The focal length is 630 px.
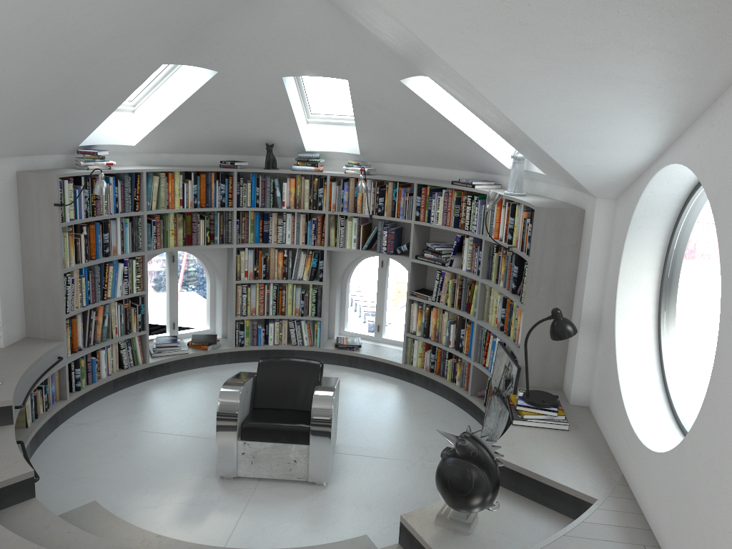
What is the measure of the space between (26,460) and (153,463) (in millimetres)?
1002

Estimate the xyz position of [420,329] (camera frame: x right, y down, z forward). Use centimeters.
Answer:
(55, 74, 633)

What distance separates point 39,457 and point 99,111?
8.76 ft

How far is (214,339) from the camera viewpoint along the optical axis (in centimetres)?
665

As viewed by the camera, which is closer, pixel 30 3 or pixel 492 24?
pixel 492 24

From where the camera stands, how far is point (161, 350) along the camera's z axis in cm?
639

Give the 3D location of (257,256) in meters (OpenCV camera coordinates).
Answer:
(-1.13, 0.02, 6.58)

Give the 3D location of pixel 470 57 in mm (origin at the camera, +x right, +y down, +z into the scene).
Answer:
(431, -815, 2608)

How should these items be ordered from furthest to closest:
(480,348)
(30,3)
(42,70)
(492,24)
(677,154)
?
(480,348), (42,70), (677,154), (30,3), (492,24)

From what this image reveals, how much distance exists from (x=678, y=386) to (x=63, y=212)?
14818 mm

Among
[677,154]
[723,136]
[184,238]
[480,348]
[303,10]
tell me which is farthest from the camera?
[184,238]

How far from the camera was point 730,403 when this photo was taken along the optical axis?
7.94ft

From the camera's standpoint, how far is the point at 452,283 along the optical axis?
5982 millimetres

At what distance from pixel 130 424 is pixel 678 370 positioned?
1411cm

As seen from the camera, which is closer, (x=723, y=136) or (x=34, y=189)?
(x=723, y=136)

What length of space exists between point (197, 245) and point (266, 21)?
8.09 feet

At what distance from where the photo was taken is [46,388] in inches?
199

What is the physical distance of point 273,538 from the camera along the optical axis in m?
3.97

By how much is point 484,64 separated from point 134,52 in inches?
103

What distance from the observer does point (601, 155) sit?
348 cm

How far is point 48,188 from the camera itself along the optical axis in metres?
4.95

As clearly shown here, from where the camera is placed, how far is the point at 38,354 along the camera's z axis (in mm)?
4891

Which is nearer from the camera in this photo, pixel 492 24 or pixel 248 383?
pixel 492 24
